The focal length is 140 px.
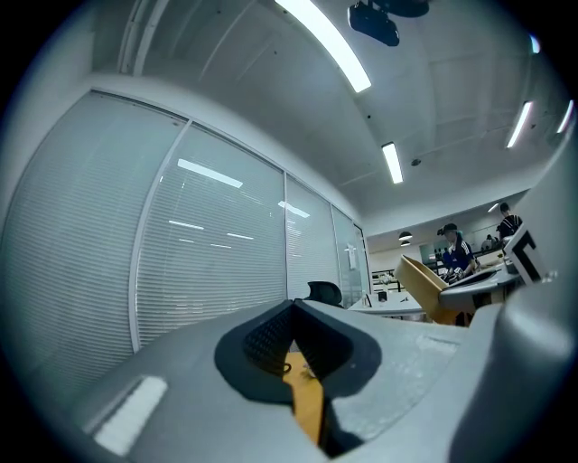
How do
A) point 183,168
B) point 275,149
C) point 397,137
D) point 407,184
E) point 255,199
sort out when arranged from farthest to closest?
point 407,184 → point 397,137 → point 275,149 → point 255,199 → point 183,168

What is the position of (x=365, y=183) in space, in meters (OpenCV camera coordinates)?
(1.859, -1.239, 3.035)

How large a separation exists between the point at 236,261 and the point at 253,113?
5.735 feet

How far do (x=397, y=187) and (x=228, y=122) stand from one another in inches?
146.90

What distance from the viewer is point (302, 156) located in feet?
6.18

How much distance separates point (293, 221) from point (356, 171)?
2.34 m

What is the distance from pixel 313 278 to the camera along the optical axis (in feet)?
4.44

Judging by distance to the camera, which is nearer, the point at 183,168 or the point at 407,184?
the point at 183,168

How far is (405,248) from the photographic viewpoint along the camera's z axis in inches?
184.98

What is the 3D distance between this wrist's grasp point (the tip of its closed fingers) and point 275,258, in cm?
98.7

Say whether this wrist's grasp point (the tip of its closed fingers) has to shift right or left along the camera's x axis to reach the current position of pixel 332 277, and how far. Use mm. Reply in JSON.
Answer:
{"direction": "right", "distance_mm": 525}

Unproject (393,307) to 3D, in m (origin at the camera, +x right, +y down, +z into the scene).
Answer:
(1.017, 0.742, 1.061)

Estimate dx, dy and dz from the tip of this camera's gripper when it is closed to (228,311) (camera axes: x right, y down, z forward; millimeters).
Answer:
(-378, 421, 606)

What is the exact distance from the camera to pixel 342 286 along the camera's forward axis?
178.9cm

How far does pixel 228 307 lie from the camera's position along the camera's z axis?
72.0cm

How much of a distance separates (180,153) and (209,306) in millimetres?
999

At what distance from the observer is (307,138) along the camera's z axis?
2063 mm

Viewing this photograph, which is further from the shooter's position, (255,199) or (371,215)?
(371,215)

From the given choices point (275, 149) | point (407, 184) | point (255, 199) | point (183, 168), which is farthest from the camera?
point (407, 184)

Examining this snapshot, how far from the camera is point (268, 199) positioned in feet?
3.89

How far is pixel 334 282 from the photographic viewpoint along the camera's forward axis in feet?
5.37

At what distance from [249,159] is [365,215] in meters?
3.26

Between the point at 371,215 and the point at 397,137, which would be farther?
the point at 371,215

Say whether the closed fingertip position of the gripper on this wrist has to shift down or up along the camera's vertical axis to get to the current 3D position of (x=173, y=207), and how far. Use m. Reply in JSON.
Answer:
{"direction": "up", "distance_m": 0.199}

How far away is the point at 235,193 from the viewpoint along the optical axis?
0.96 m

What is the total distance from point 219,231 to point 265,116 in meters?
1.73

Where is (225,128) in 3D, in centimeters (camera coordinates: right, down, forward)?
(-59.7, -95.6, 100.4)
